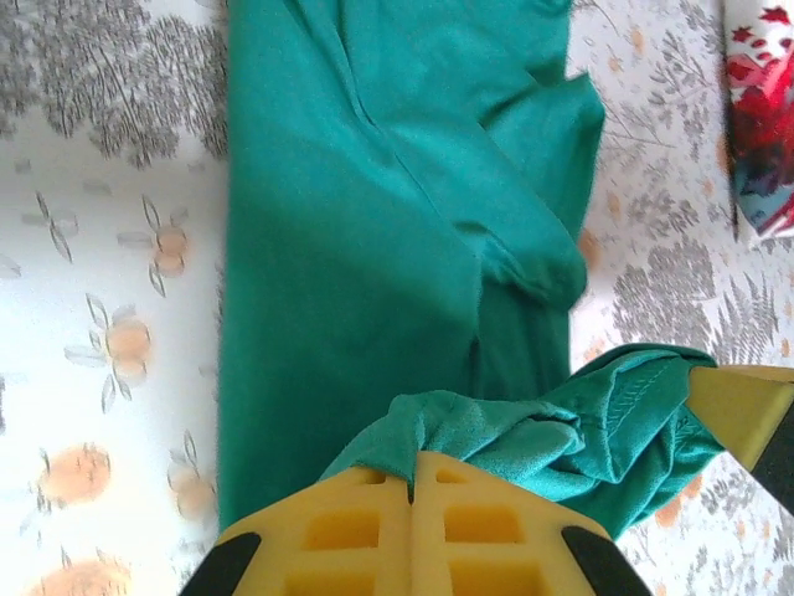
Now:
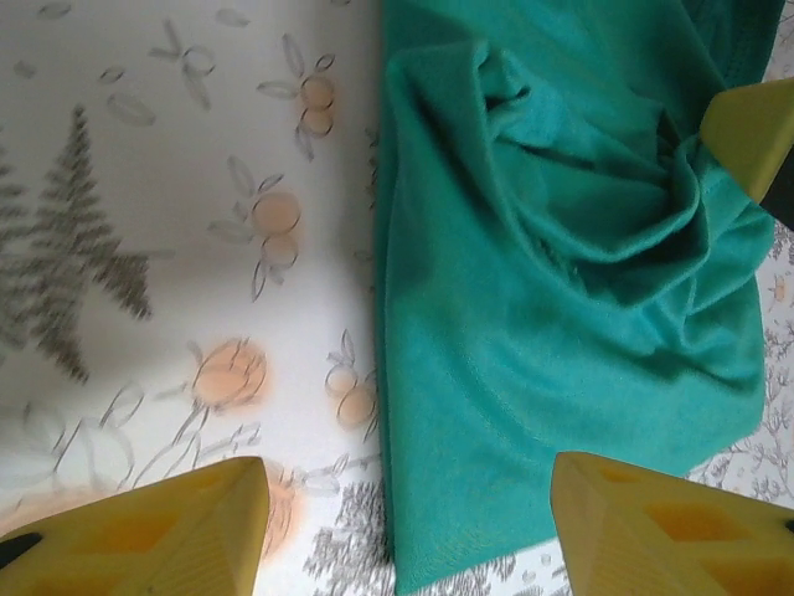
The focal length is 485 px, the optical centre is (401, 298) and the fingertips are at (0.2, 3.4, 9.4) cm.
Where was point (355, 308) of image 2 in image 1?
[197, 412]
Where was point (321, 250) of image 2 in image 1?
[167, 366]
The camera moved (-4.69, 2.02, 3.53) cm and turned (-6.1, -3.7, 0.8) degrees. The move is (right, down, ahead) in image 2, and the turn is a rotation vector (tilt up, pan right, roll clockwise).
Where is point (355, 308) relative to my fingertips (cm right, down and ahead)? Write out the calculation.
Same point in image 1: (197, 412)
Lens distortion: small
With the camera's turn undone = (197, 412) rotated by (6.1, 3.7, -0.8) degrees = (238, 359)
Disparity in x = 238 - 355 = -117 px
Pixels from centre = 238 - 401 = -163 px
Depth = (focal length · move right - pixels from centre · move ahead) / disparity = (485 · (-4.69) - (-163) · 3.53) / (-117) = (-2274.65 - (-575.39)) / (-117) = -1699.26 / (-117) = 14.5 cm
Right of the camera = (x - centre x) · depth / focal length = (355 - 401) · 14.5 / 485 = -1.4 cm
Down from the camera = (y - centre y) · depth / focal length = (308 - 298) · 14.5 / 485 = 0.3 cm
From the fingertips = (right, down, depth) - fingertips = (-1.4, 0.3, 14.5) - (0.2, 3.4, 9.4) = (-1.6, -3.1, 5.1) cm
Between the fingers? no
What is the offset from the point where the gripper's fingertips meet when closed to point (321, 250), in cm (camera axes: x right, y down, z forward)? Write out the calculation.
Same point in image 1: (167, 366)
Lens distortion: small
With the camera's turn undone = (167, 366) rotated by (6.1, 3.7, -0.8) degrees = (207, 316)
Disparity in x = 207 - 321 = -114 px
Pixels from centre = 207 - 401 = -194 px
Depth = (focal length · move right - pixels from centre · move ahead) / disparity = (485 · (-4.69) - (-194) · 3.53) / (-114) = (-2274.65 - (-684.82)) / (-114) = -1589.83 / (-114) = 13.9 cm
Right of the camera = (x - centre x) · depth / focal length = (321 - 401) · 13.9 / 485 = -2.3 cm
Down from the camera = (y - centre y) · depth / focal length = (250 - 298) · 13.9 / 485 = -1.4 cm
From the fingertips = (right, down, depth) - fingertips = (-2.3, -1.4, 13.9) - (0.2, 3.4, 9.4) = (-2.5, -4.8, 4.5) cm
Between the fingers? no
